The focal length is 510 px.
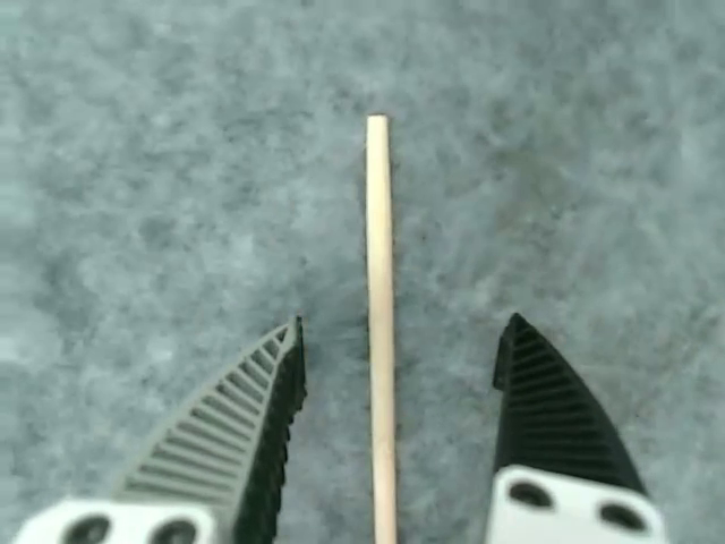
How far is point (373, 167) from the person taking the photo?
0.11 meters

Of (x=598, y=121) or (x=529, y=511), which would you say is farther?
(x=598, y=121)

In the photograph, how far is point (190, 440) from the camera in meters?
0.09

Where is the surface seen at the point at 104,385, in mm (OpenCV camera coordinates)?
(-58, 26, 116)

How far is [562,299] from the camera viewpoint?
131 millimetres

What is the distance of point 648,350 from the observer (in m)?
0.14

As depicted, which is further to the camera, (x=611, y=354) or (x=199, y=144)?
(x=611, y=354)

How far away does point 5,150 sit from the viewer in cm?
10.3

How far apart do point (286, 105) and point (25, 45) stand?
5.1 centimetres

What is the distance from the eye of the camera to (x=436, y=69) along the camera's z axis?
0.374 feet

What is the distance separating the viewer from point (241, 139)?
11.0 centimetres

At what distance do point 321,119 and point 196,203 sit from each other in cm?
3.3

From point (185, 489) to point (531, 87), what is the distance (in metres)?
0.11

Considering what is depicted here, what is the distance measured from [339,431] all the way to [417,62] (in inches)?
3.51

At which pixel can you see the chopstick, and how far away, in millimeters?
(381, 339), 123 millimeters

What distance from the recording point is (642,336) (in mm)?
137

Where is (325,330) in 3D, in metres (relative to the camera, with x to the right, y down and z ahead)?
(-0.009, 0.014, 0.122)
